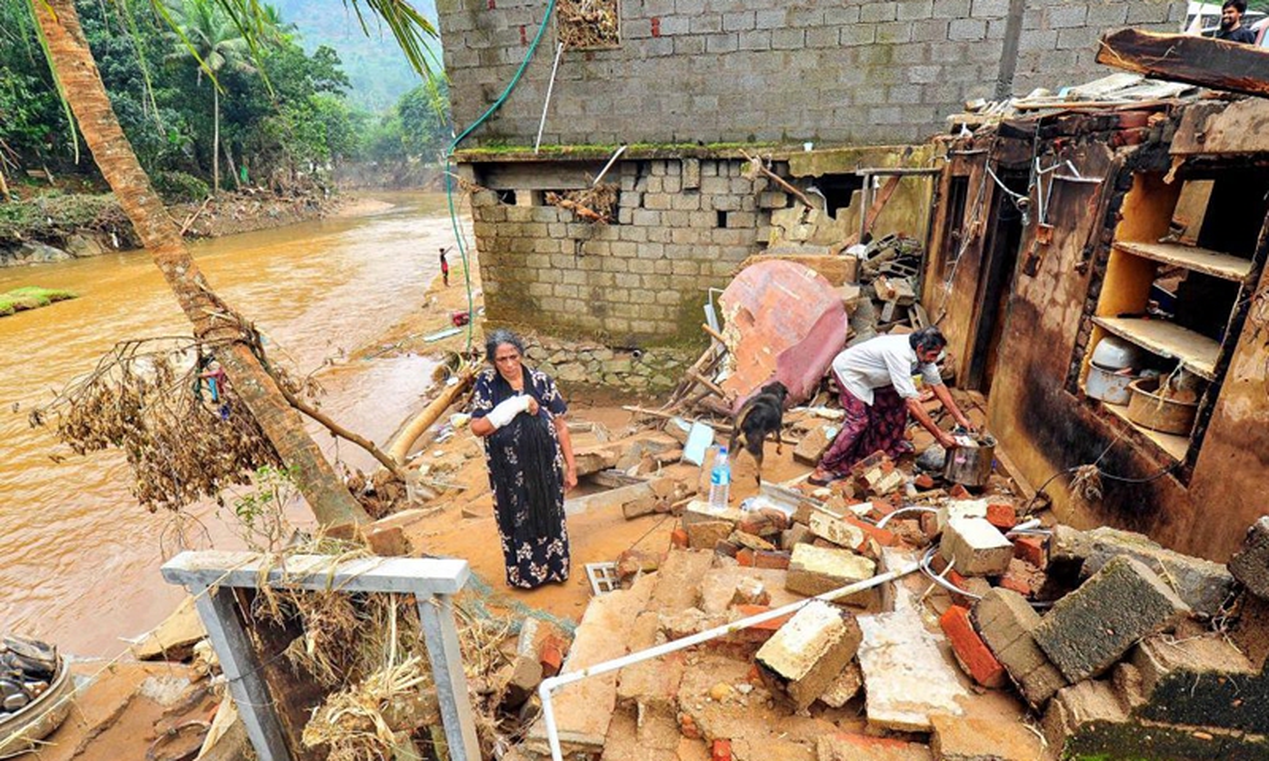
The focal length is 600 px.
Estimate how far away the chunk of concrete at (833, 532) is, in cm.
308.8
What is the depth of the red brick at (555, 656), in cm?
312.0
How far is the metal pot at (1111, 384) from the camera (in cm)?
344.5
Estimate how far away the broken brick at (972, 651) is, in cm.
238.5
